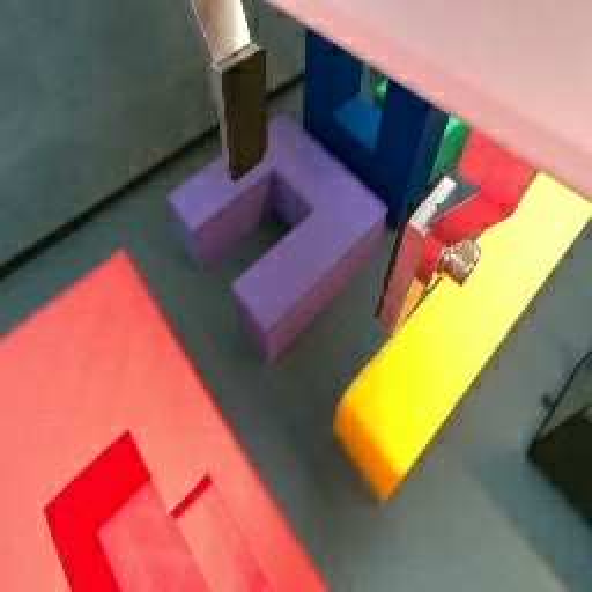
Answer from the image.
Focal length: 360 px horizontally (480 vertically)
Input: More than 0.1 m between the camera and the spot at [79, 234]?
(1) No
(2) Yes
Output: (2)
Input: More than 0.083 m between the camera and the spot at [387, 317]?
(1) Yes
(2) No
Output: (1)
Input: More than 0.4 m between the camera and the spot at [195, 269]?
(1) No
(2) Yes
Output: (1)
Input: More than 0.4 m between the camera and the spot at [262, 119]?
(1) Yes
(2) No
Output: (2)
Input: More than 0.42 m between the camera and the spot at [86, 82]?
(1) Yes
(2) No
Output: (2)
Input: More than 0.3 m between the camera and the spot at [556, 461]?
(1) Yes
(2) No
Output: (2)
Input: Estimate the distance that separates the spot at [163, 45] and the spot at [387, 317].
(1) 0.236 m
(2) 0.399 m
Output: (1)
